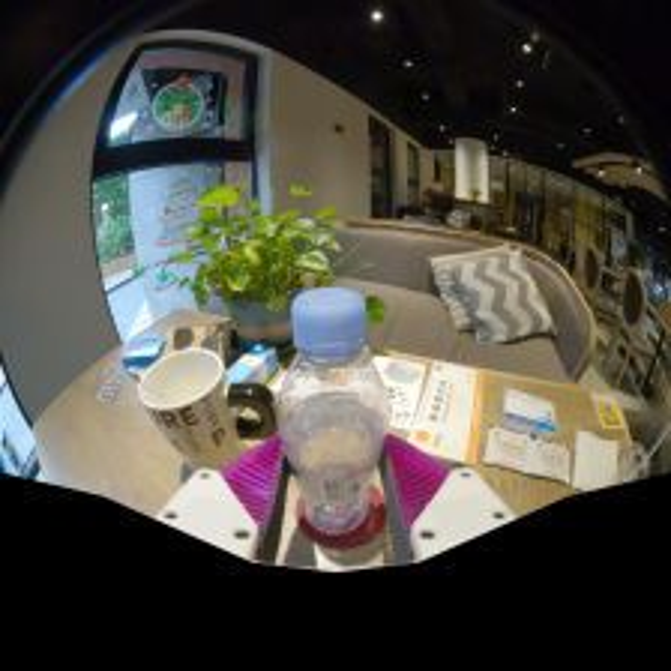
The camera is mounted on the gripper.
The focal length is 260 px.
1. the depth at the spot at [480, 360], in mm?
775
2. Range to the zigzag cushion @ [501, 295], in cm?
88.0
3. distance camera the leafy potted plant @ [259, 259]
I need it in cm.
35.2
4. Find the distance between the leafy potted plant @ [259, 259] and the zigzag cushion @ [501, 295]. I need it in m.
0.928
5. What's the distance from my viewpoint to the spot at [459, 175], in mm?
3734
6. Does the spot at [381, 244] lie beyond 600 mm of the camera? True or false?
true
